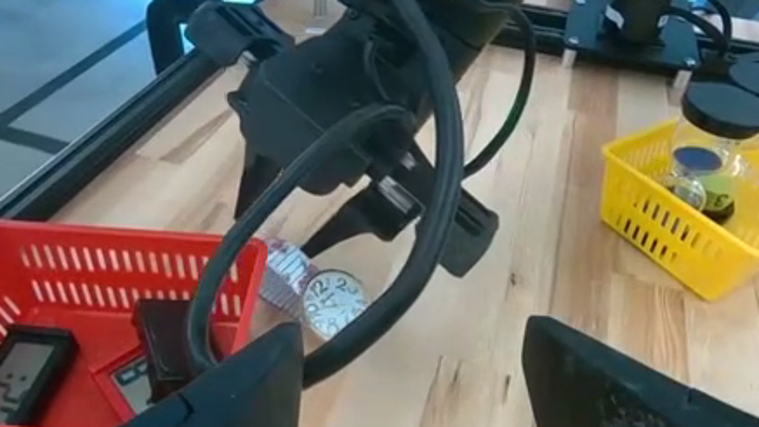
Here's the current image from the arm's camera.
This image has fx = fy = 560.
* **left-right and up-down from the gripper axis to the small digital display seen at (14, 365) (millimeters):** 184 to the left / 94 down
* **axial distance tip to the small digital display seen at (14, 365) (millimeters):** 139
